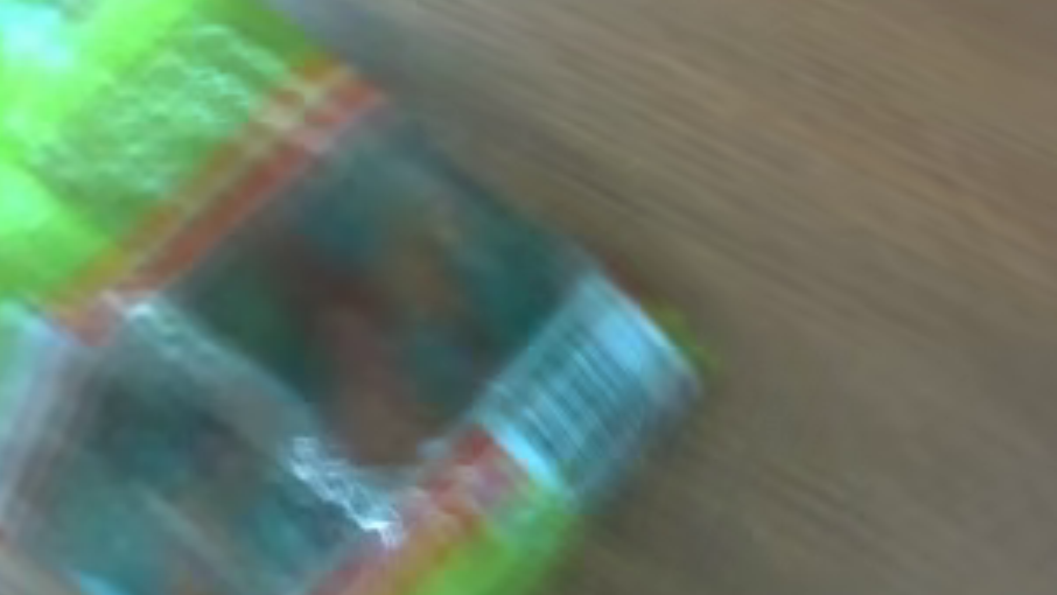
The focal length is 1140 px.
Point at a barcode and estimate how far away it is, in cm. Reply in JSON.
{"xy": [593, 390], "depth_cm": 21.0}
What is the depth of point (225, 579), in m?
0.21
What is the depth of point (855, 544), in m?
0.23
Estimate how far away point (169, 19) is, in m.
0.24
